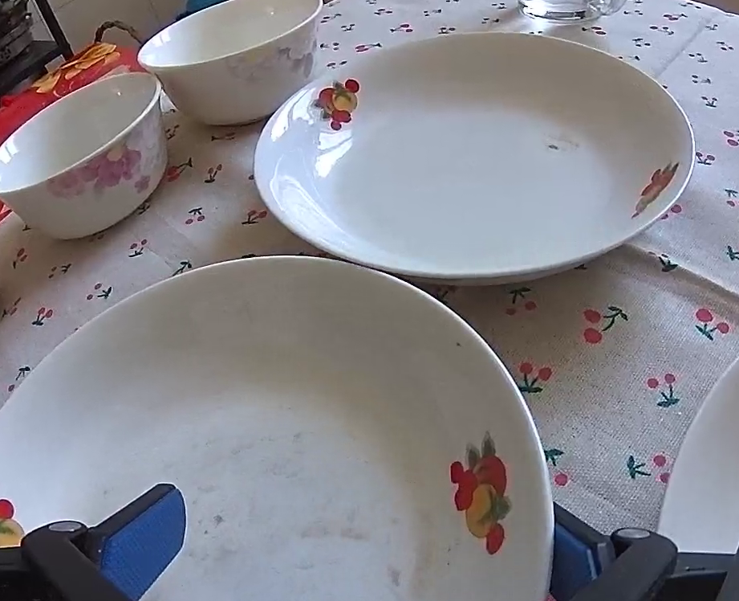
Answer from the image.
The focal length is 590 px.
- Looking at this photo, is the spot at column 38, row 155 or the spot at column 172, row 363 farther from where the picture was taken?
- the spot at column 38, row 155
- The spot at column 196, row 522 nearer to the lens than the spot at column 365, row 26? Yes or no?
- yes
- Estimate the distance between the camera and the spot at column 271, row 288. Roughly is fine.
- 17 centimeters
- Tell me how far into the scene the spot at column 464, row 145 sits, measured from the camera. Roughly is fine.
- 28 centimeters
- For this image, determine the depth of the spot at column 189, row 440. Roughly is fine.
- 17 centimeters
